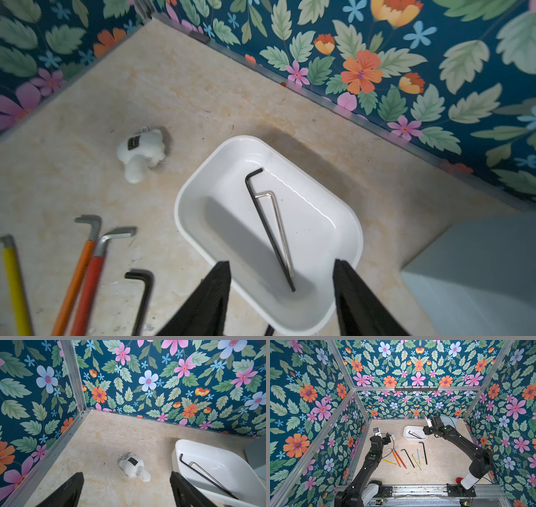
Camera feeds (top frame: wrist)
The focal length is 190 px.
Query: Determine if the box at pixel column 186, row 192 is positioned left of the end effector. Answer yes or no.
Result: yes
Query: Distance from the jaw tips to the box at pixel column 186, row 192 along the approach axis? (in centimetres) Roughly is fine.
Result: 16 cm forward.
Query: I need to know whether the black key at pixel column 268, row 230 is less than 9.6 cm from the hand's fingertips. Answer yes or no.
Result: no
